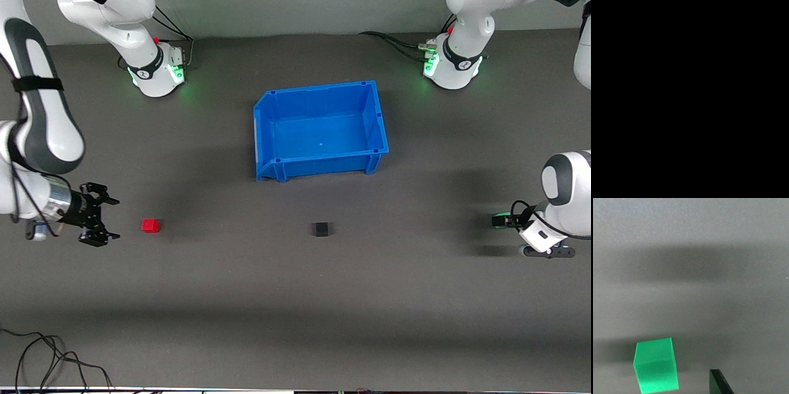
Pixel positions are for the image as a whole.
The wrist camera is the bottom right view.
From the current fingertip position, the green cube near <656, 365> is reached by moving 0.005 m right, 0.010 m up and 0.013 m forward.
